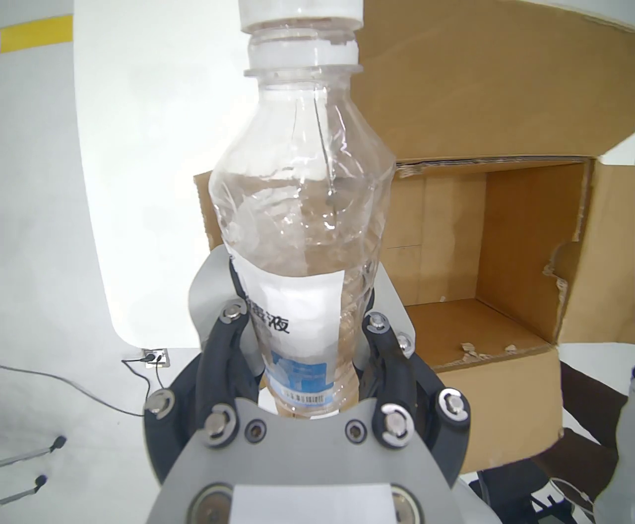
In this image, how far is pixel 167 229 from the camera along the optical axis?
35.7cm

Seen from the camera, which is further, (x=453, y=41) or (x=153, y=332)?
(x=153, y=332)

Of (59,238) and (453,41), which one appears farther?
(59,238)

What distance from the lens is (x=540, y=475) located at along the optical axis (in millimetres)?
972

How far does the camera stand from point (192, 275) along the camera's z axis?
1.244ft

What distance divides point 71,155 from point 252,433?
49.81 inches

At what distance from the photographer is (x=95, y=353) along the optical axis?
1035mm

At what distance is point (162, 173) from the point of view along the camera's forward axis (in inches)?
13.22

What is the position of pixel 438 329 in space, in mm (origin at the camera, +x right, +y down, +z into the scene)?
(191, 97, 342)

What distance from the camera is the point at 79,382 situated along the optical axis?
106.6cm

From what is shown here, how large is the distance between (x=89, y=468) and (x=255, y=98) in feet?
6.615

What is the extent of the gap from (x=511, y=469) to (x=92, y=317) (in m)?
2.023

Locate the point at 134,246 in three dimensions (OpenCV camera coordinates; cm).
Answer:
(-27.2, -2.7, 35.8)

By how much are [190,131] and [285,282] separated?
1.171 feet

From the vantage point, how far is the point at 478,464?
25.6 cm

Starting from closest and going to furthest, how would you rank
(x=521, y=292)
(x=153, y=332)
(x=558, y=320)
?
(x=558, y=320), (x=521, y=292), (x=153, y=332)

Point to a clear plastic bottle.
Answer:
(298, 233)

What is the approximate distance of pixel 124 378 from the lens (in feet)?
3.528
